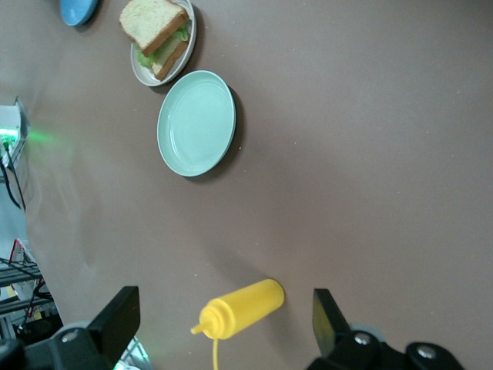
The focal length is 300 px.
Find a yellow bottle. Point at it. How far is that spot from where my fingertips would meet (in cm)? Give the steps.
Where the fingertips would meet: pixel (228, 294), depth ~ 16.4 cm
Yellow bottle: pixel (232, 312), depth ~ 35.8 cm
Ahead = object depth - fingertip depth = 35.8 - 16.4 = 19.4 cm
Right of the fingertips ~ -0.9 cm
Down from the fingertips ~ 9.3 cm
Total distance = sqrt(ahead**2 + right**2 + down**2) = sqrt(19.4**2 + (-0.9)**2 + 9.3**2) = 21.5 cm
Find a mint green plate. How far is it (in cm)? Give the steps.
Pixel: (197, 115)
Edge pixels: (196, 71), (196, 175)
Apparent span = 175 - 71 = 104 px
True span ~ 19.8 cm
Distance = focal length * true span / apparent span = 300 * 19.8 / 104 = 57.1 cm
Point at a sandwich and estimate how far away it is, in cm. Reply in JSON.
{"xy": [155, 23], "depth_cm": 58.0}
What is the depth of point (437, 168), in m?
0.356
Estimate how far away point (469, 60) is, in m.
0.343
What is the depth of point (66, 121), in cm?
90.1
